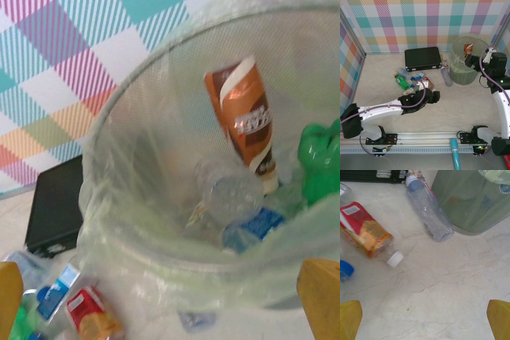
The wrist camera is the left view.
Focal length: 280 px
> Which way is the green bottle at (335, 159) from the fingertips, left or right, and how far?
right: 15.8 cm
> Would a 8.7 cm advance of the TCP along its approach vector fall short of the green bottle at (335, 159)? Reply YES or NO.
YES
